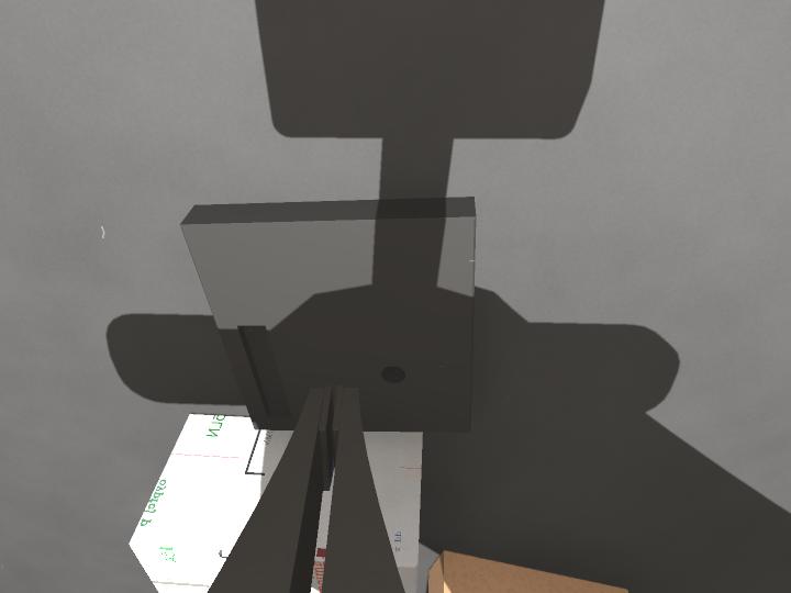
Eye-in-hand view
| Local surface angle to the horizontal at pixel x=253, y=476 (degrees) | 90 |
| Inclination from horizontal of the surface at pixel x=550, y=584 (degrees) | 90 |
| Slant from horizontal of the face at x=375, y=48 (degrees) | 0 |
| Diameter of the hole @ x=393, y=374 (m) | 0.007 |
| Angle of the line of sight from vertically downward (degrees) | 38 |
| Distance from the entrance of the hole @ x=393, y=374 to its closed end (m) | 0.005 |
